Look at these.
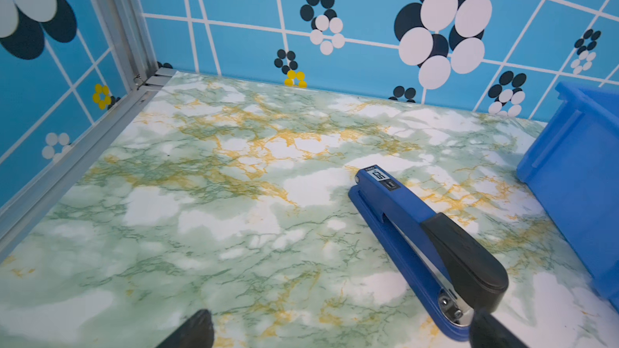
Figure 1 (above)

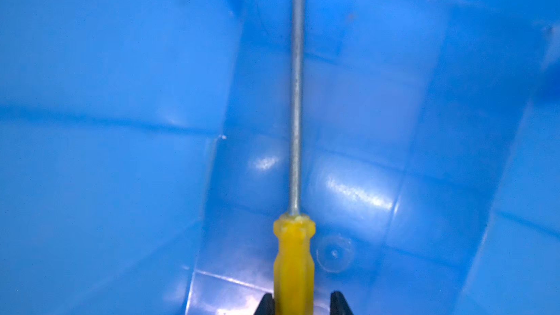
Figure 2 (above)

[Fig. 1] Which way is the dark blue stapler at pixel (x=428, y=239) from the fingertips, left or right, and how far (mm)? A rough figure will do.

69 to the right

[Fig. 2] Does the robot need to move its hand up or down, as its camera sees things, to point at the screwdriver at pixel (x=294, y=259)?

up

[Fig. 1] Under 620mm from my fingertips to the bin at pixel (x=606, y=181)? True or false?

True.

